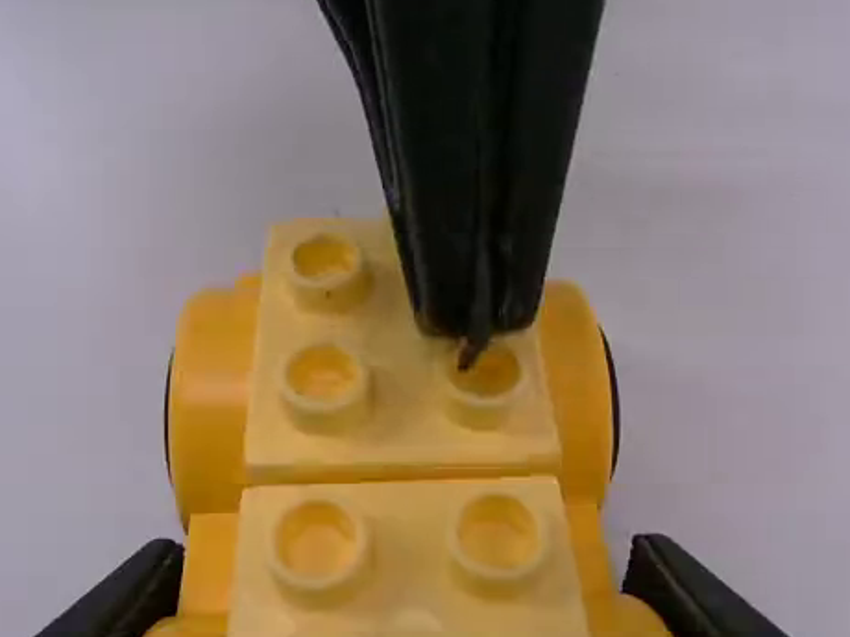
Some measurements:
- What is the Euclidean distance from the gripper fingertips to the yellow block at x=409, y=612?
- 3.2 centimeters
